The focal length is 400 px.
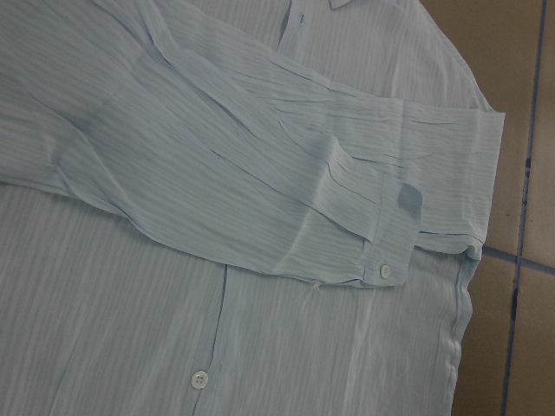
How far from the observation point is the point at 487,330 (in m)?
0.473

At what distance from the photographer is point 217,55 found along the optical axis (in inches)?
12.08

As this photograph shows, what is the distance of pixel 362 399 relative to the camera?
369 millimetres

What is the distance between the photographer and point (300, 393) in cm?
33.2

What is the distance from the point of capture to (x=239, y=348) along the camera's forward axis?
1.008 ft

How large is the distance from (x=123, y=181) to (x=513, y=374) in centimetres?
50.8

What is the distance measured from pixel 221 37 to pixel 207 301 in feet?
0.657

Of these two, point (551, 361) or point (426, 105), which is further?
point (551, 361)

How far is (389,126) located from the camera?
39.9cm

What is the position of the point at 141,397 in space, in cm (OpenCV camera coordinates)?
(-9.1, 12.5, 26.9)

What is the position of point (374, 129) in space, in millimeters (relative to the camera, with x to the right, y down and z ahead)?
(92, -78, 388)

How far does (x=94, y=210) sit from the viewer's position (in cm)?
25.9

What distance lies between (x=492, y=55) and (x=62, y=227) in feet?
1.694

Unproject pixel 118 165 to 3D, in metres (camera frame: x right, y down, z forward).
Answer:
(-0.105, -0.029, 0.266)

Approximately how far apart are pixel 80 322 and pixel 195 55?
201 millimetres

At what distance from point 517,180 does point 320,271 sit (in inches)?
13.09

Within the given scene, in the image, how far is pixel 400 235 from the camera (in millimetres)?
395

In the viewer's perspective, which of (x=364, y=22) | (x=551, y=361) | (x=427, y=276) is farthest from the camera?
(x=551, y=361)

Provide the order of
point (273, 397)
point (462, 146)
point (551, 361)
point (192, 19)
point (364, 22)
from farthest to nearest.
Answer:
point (551, 361) > point (462, 146) > point (364, 22) > point (273, 397) > point (192, 19)

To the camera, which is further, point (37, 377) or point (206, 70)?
point (206, 70)

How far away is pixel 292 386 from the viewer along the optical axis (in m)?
0.329

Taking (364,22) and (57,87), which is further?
(364,22)

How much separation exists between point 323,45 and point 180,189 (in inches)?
7.41
